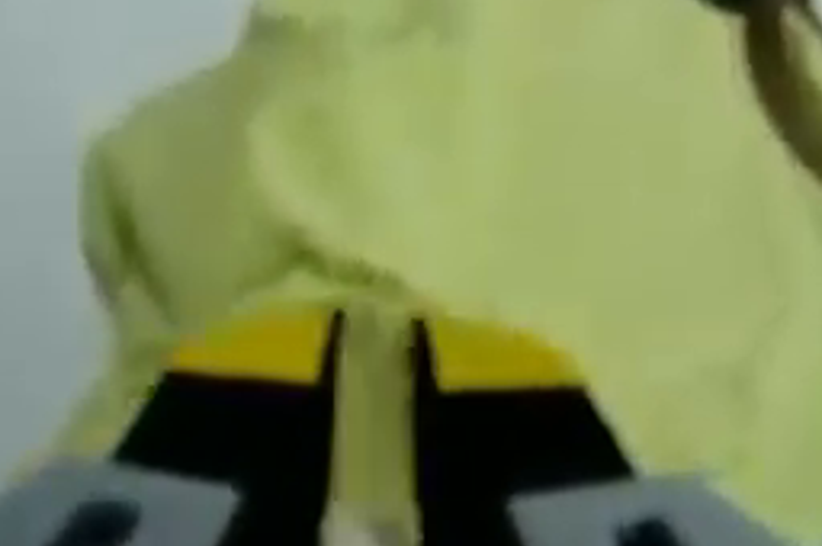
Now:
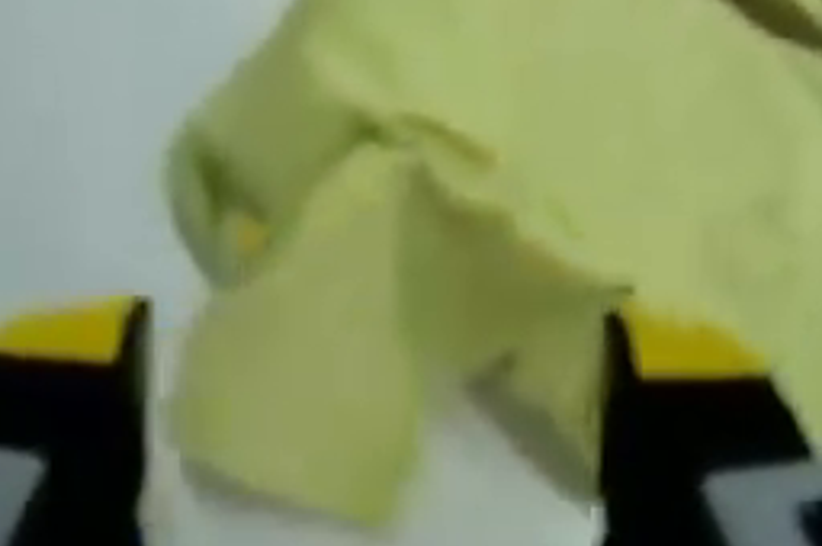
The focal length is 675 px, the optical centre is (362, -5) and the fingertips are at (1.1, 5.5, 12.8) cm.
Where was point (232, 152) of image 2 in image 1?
[145, 208]
